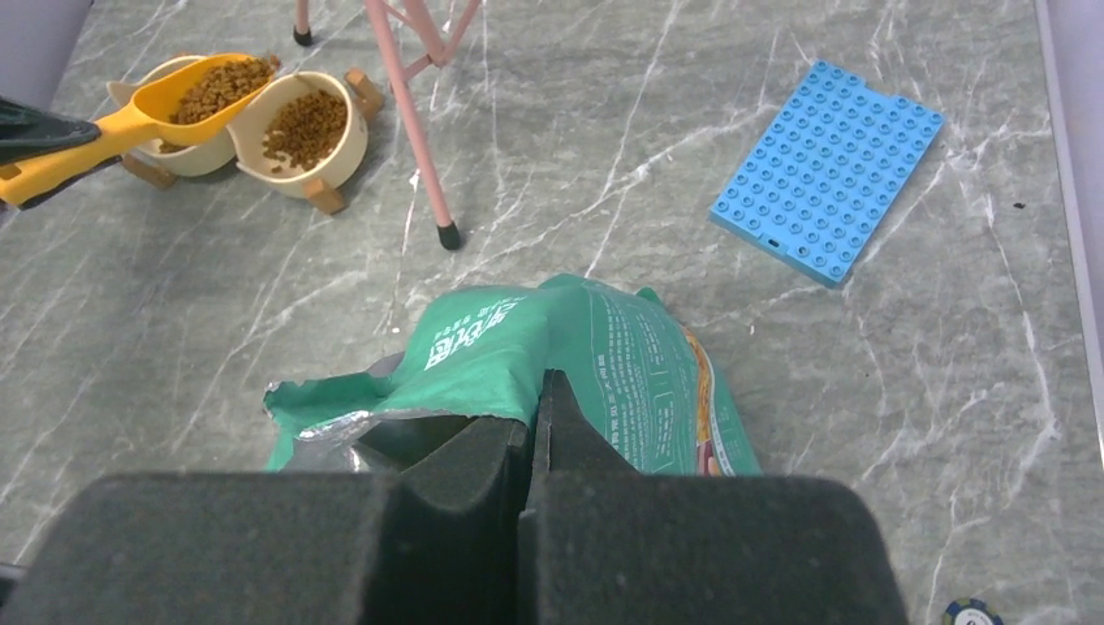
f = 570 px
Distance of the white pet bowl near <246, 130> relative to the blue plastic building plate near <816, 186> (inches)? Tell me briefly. The distance is about 22.2 inches.
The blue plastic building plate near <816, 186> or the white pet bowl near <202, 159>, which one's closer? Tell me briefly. The blue plastic building plate is the nearer one.
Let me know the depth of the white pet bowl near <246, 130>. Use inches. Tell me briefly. It's roughly 22.8 inches from the lens.
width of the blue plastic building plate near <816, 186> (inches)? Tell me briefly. Looks like 5.0 inches.
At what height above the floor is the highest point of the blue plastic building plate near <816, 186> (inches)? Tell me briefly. It reaches 0.9 inches.
